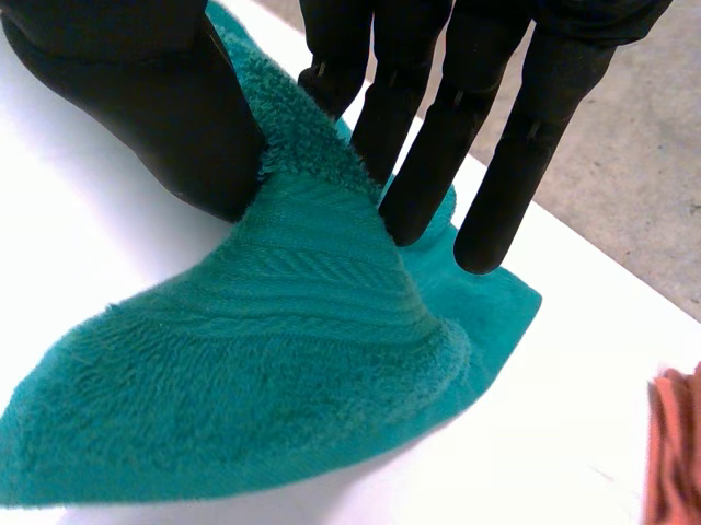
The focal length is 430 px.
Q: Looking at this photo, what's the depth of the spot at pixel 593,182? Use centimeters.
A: 56.8
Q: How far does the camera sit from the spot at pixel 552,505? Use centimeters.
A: 23.2
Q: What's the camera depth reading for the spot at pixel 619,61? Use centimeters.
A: 51.1
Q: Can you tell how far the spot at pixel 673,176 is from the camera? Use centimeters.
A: 52.0
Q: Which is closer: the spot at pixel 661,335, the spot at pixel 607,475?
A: spot at pixel 607,475
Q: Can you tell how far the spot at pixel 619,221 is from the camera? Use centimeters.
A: 56.6
